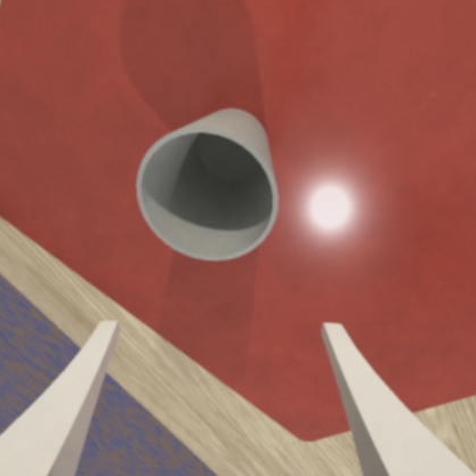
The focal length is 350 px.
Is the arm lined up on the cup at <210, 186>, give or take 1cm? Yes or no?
No.
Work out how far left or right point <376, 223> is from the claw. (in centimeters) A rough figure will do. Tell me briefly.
Close to 14cm to the right.
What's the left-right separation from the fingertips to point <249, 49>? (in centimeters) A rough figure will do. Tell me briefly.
Roughly 2cm to the right.
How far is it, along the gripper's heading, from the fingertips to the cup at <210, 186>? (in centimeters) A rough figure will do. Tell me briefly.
19cm more.
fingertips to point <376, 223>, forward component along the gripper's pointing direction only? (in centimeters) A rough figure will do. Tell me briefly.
19cm forward.
